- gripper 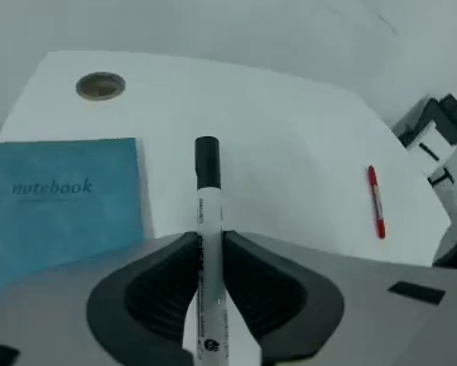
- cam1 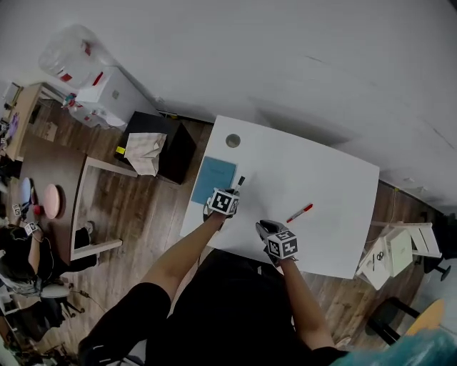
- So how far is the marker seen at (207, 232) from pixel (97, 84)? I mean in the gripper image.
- Around 0.243 m.
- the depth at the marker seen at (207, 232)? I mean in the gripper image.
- Around 0.115 m.
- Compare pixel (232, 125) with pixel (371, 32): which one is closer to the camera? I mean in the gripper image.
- Pixel (232, 125).
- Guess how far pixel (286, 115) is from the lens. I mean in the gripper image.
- Around 0.316 m.
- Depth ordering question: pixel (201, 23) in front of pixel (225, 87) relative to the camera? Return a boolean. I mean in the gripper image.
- False
